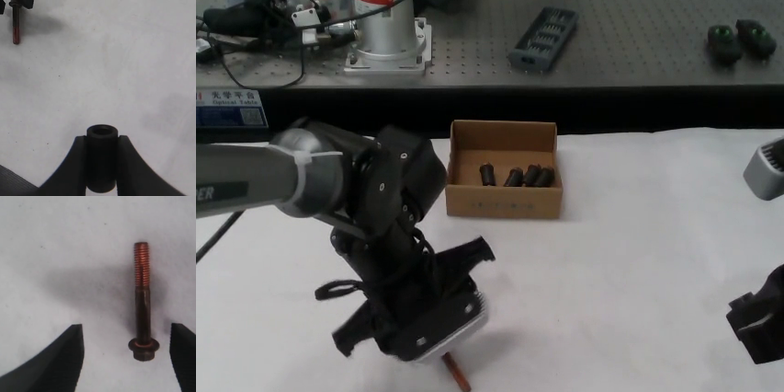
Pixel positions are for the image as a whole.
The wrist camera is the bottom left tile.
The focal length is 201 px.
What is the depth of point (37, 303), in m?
0.166
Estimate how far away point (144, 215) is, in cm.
12.6
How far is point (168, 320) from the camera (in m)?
0.139
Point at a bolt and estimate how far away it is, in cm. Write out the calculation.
Location: (142, 301)
Edges: (143, 242), (143, 361)
Size in the image = 361 - 242 = 119 px
Actual size ≈ 7.5 cm
Distance from the camera = focal length · actual size / size in the image = 201 · 7.5 / 119 = 12.7 cm
